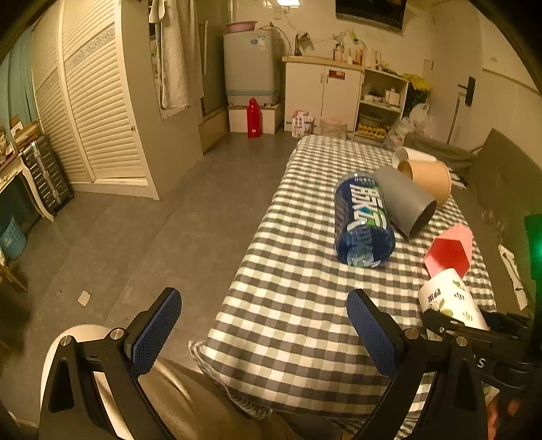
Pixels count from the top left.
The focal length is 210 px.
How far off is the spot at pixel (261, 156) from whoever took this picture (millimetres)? Roughly 1539 mm
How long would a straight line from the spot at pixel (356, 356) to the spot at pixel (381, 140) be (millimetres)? Roughly 2194 mm
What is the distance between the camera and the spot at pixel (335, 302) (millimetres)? Roughly 191 mm
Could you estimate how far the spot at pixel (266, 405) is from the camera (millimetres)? Roughly 127 mm
